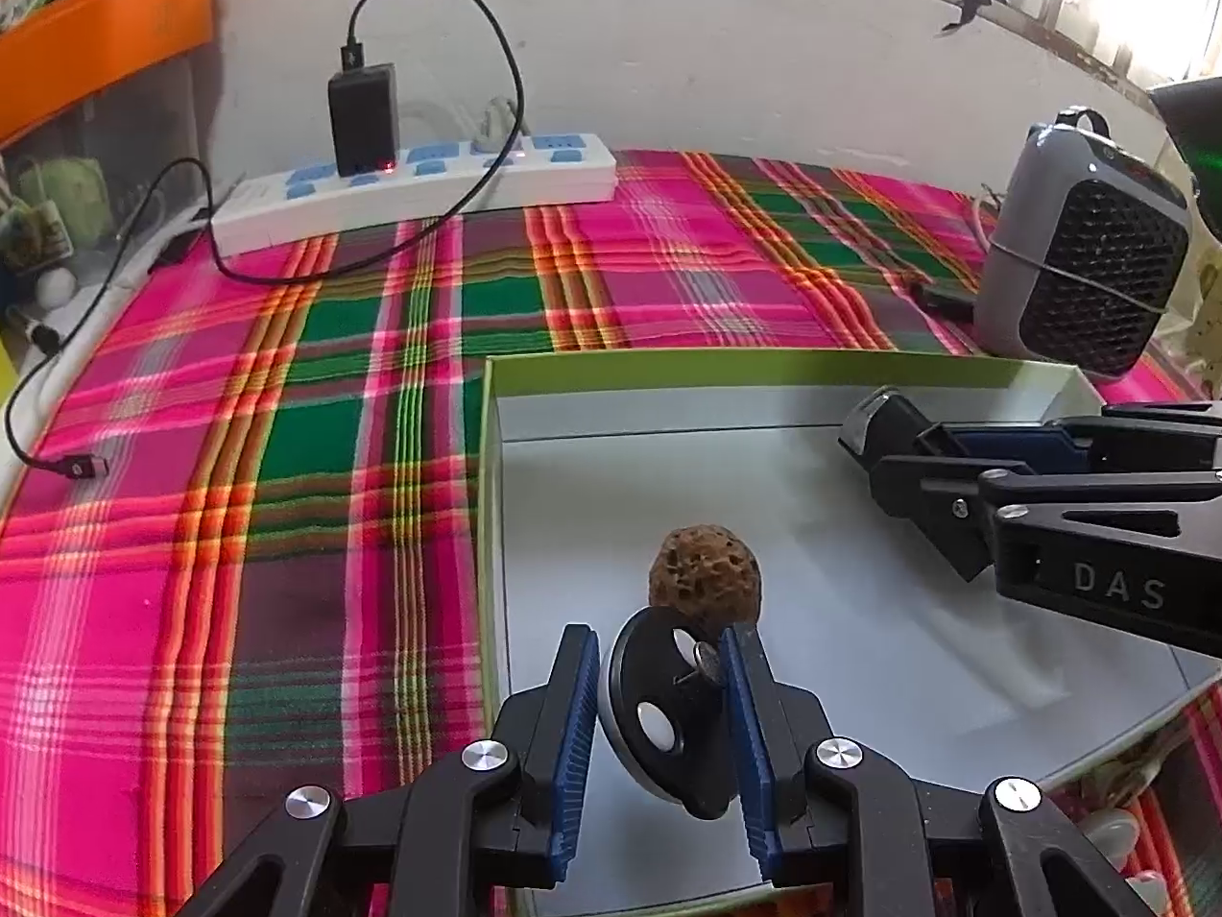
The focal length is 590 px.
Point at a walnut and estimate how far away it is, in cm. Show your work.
Location: (704, 572)
Endpoints: (661, 549), (760, 610)
Size in the image = √((760 − 661)² + (610 − 549)²) = 116 px
Real size ≈ 2.9 cm
Distance from the camera = focal length × real size / size in the image = 590 × 2.9 / 116 = 14.8 cm
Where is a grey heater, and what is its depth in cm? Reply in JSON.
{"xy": [1088, 247], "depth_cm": 20.6}
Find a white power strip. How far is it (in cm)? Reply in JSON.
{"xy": [564, 169], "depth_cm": 30.7}
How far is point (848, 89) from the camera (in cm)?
42.7
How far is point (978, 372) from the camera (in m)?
0.201
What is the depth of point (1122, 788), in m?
0.117
